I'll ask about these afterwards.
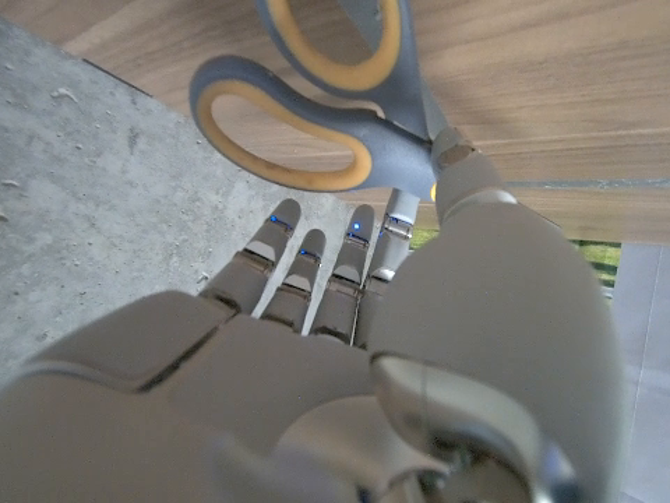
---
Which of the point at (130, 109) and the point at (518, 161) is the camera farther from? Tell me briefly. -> It's the point at (130, 109).
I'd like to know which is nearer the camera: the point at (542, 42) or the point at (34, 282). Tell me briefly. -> The nearer one is the point at (542, 42).
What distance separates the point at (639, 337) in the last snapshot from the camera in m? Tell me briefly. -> Roughly 0.388 m.
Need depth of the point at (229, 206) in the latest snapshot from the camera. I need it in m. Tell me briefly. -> I'd estimate 0.359 m.
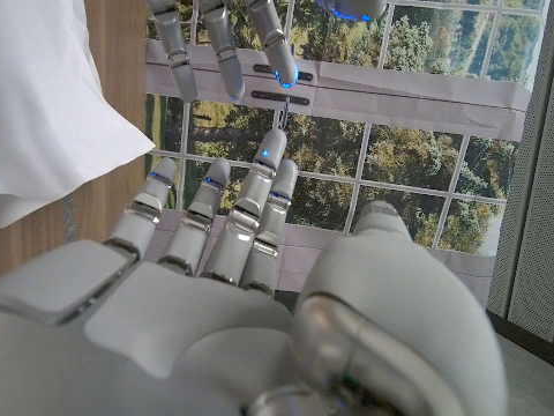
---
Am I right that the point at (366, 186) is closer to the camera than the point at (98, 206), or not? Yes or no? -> no
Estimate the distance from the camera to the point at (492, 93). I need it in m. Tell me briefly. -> Maybe 0.562 m.
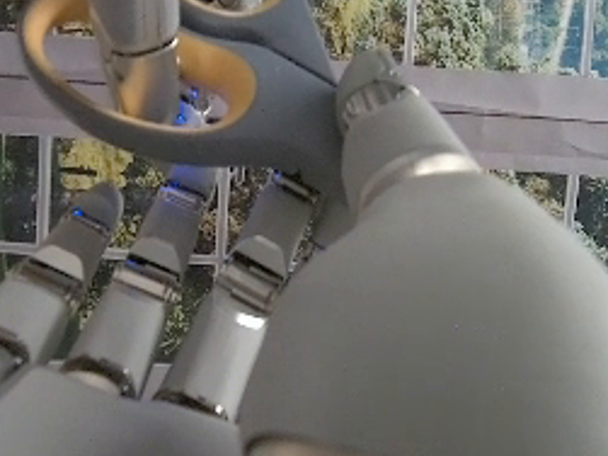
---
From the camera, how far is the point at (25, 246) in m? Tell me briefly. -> It's roughly 0.577 m from the lens.
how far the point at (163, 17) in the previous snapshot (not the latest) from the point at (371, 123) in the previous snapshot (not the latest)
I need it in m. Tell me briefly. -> approx 0.497 m
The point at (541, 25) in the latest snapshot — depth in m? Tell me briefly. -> 0.638 m from the camera.
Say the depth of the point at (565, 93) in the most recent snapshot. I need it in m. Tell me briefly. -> Roughly 0.639 m from the viewpoint.
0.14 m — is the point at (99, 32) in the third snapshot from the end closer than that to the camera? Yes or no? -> no
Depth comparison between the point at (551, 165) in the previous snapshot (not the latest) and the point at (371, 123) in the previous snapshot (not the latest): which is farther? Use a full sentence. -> I'd go with the point at (551, 165) in the previous snapshot (not the latest).
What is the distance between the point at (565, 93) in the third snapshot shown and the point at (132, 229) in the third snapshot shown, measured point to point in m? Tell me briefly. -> It's about 0.505 m.
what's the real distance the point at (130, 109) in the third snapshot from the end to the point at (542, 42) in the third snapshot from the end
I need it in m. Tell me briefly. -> It comes to 0.301 m.
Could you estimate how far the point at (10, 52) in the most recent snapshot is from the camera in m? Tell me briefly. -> Around 0.578 m.
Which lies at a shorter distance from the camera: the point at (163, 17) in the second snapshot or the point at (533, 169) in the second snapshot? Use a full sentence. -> The nearer one is the point at (163, 17) in the second snapshot.
